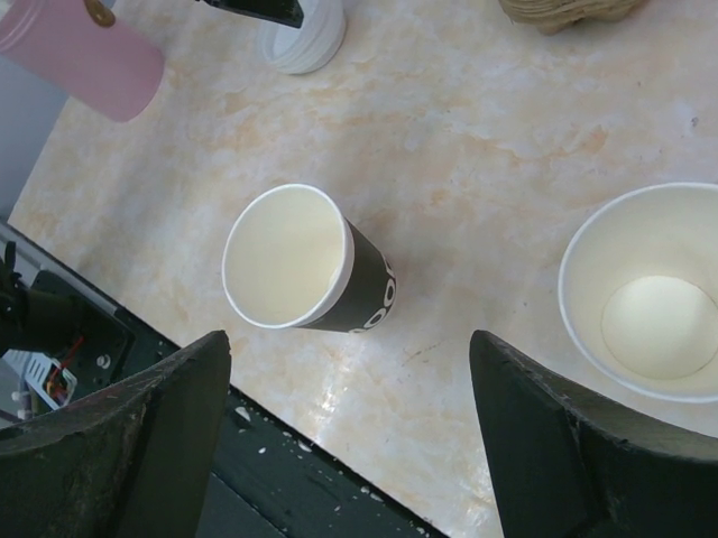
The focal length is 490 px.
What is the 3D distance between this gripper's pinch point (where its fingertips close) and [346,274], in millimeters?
123

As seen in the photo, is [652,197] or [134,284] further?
[134,284]

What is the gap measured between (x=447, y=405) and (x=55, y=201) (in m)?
0.568

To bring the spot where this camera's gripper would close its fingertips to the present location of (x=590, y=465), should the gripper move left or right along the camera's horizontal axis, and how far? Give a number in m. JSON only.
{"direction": "right", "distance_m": 0.038}

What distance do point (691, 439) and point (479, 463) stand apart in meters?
0.259

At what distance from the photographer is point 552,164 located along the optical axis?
13.22 inches

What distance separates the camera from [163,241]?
506mm

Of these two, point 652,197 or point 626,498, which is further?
point 652,197

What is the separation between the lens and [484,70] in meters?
0.380

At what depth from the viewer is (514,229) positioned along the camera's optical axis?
337mm

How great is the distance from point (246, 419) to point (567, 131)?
0.330 metres

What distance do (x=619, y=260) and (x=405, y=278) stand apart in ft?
0.500

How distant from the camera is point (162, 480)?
3.80 inches

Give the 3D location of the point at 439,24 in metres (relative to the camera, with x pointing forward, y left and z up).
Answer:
(0.411, -0.068, 0.208)

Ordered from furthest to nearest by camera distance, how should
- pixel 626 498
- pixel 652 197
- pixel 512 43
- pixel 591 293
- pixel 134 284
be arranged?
pixel 134 284 > pixel 512 43 > pixel 591 293 > pixel 652 197 > pixel 626 498

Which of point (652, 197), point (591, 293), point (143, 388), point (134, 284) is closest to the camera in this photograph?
point (143, 388)

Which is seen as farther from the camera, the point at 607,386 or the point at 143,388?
the point at 607,386

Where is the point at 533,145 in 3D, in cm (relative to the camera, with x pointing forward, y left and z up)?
(34.5, -12.5, 8.9)

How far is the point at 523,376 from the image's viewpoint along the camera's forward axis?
10.4 centimetres

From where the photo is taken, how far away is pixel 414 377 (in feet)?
1.126

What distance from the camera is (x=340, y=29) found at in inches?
17.72

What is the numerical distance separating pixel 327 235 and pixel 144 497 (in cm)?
27.2

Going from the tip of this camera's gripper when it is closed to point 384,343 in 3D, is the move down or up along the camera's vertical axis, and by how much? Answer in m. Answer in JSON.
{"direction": "down", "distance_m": 0.034}

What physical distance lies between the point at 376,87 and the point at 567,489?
397 millimetres

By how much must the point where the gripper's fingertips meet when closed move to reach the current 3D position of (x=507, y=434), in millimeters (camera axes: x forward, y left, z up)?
(-37, -37, -17)

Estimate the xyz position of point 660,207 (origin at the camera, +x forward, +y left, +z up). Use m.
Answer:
(0.212, -0.133, 0.027)

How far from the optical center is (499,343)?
0.128 metres
